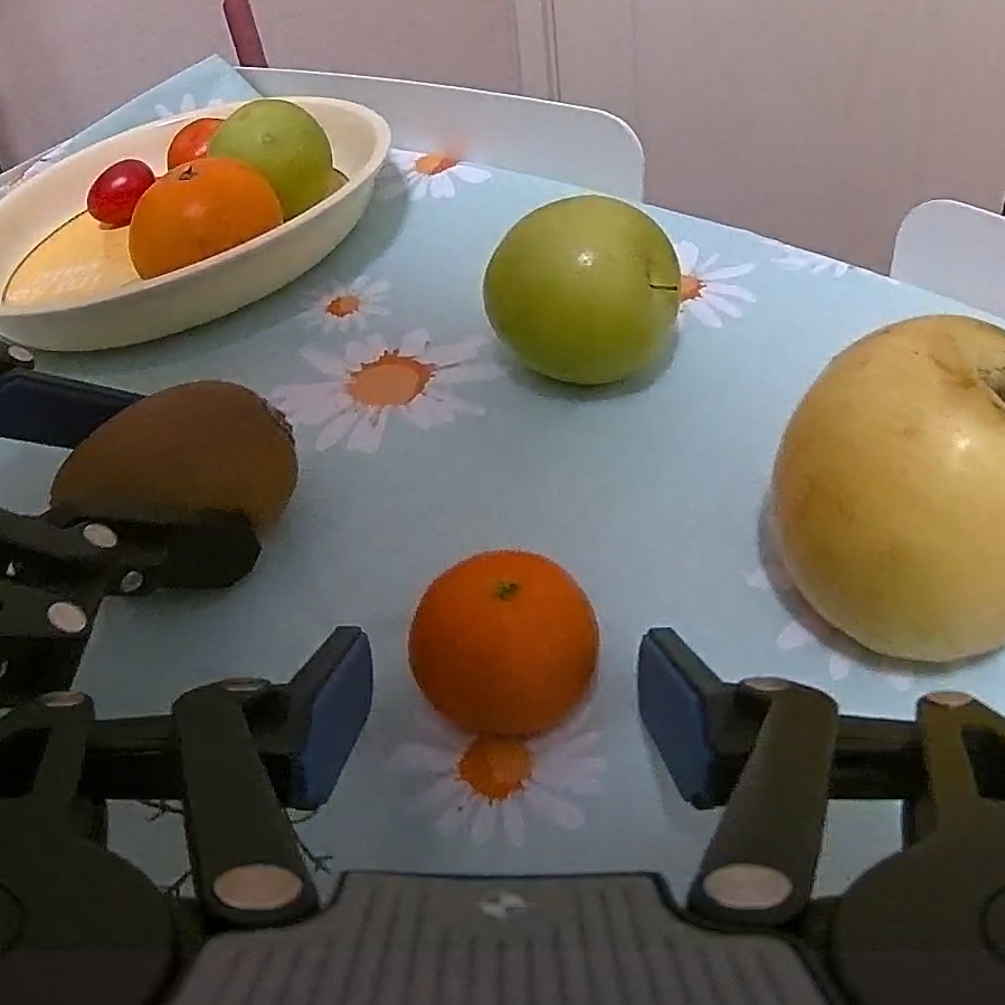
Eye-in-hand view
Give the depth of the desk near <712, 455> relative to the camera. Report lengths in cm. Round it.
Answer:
22
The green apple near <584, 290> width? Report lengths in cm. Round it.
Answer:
6
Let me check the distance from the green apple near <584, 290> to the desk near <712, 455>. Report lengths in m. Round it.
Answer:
0.05
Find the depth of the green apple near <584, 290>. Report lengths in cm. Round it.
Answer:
21
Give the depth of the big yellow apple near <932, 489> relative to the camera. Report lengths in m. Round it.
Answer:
0.13
